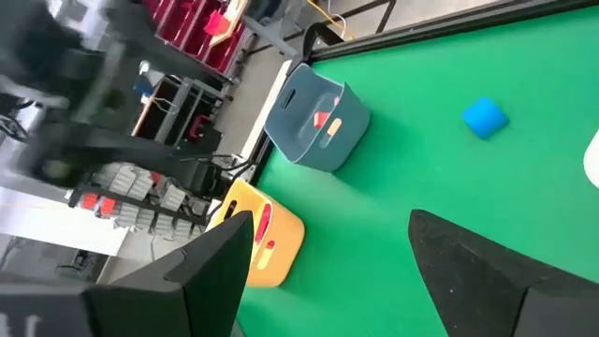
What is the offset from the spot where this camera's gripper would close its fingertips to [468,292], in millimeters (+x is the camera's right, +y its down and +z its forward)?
(31, 12, -36)

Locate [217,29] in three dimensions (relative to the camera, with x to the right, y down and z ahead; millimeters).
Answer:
(-669, -1126, 2424)

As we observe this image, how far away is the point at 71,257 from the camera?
12.349 feet

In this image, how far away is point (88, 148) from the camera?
0.233m

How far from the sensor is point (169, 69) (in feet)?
0.955

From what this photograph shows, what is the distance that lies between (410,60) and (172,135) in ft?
12.039

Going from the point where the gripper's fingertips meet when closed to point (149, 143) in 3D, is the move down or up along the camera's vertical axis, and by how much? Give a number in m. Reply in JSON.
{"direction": "up", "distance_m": 0.040}

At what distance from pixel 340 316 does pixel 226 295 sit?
0.337 m

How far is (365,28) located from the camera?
2.176m

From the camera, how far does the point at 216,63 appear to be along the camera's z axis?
371.5 centimetres

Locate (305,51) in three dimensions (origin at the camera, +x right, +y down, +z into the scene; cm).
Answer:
(1.2, -26.8, 68.4)

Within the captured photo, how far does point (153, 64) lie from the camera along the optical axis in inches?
11.34

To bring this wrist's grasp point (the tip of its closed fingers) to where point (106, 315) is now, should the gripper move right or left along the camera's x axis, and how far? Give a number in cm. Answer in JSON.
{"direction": "left", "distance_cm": 3.5}

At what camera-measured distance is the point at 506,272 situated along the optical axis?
6.2cm

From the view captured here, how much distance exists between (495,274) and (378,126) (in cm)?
40.4

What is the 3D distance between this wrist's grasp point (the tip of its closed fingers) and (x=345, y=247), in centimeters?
31.8

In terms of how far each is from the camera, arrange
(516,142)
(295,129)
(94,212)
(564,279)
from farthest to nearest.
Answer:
(94,212), (295,129), (516,142), (564,279)

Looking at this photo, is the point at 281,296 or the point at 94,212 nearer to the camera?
the point at 281,296

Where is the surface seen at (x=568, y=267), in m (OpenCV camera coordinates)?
(0.201, 0.074, 0.224)

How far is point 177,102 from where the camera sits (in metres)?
3.632

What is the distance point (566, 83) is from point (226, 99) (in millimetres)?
3924

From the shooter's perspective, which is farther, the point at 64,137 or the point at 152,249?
the point at 152,249

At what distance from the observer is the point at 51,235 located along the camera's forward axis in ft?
11.838

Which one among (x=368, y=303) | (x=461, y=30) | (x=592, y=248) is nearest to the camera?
(x=592, y=248)

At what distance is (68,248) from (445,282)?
4.776m

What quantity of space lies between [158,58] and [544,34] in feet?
1.265

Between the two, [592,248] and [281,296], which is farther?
[281,296]
